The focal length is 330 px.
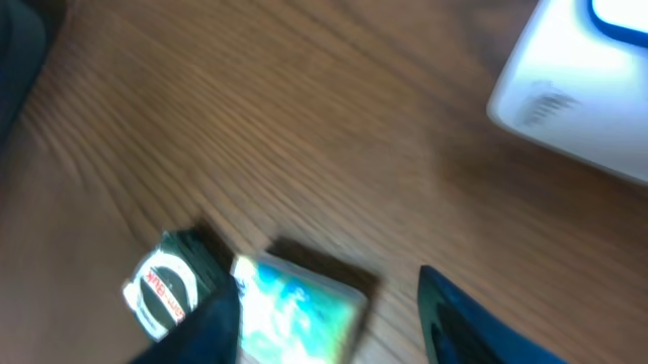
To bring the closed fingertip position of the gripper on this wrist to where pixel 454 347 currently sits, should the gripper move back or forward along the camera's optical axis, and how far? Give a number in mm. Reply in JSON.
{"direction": "back", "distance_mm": 20}

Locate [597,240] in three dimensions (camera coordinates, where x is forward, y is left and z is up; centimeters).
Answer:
(15.5, -13.2, -2.9)

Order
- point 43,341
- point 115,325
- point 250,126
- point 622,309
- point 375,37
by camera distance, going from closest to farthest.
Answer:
1. point 622,309
2. point 375,37
3. point 250,126
4. point 115,325
5. point 43,341

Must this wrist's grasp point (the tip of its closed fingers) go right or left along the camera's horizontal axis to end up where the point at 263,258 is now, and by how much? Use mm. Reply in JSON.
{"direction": "left", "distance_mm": 33}

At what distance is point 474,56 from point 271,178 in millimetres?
141

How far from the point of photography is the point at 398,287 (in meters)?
0.185

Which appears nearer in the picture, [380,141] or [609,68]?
[609,68]

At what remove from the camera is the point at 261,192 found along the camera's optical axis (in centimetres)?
22.1

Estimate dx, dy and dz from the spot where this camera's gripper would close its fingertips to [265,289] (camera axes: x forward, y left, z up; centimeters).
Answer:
(8.4, 3.0, -2.5)

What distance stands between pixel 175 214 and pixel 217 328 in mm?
190

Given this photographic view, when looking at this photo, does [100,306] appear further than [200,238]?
Yes

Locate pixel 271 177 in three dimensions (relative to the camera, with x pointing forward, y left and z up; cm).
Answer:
(21.9, 3.3, 0.2)

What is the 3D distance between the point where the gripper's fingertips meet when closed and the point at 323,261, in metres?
0.108

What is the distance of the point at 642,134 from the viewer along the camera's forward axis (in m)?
0.120

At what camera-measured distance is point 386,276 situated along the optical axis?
0.188 metres

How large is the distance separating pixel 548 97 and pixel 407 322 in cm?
13.0

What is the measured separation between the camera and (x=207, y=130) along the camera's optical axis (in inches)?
9.53

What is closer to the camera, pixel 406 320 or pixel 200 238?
pixel 406 320

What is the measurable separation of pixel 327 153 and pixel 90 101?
231 millimetres

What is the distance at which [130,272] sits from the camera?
0.841 ft

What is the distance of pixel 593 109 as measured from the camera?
0.399 ft

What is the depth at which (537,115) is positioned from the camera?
14.1 centimetres

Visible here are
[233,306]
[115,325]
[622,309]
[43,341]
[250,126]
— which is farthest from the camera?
[43,341]

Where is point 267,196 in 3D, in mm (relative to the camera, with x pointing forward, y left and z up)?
(219, 35, -11)

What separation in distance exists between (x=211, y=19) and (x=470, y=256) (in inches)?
9.58

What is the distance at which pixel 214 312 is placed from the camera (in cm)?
7.3

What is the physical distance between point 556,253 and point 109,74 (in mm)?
350
